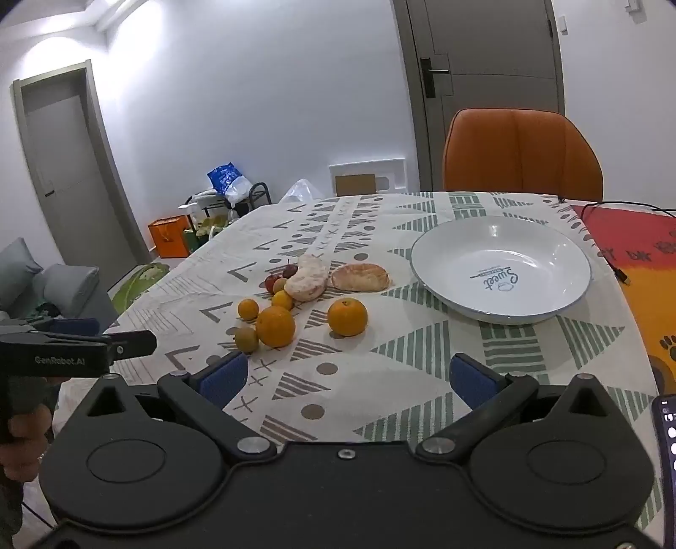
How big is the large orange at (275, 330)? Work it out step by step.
Actual span ≈ 4.1 cm
Edge pixels: (275, 306), (275, 347)
Span in the image = 347 - 306 = 41 px
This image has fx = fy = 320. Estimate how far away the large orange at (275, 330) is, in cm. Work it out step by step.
Depth = focal length × actual span / span in the image = 320 × 4.1 / 41 = 32.0 cm
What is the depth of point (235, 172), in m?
1.99
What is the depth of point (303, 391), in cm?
25.6
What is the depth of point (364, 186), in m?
1.82
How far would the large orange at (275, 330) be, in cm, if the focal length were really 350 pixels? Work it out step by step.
Depth = focal length × actual span / span in the image = 350 × 4.1 / 41 = 35.0 cm
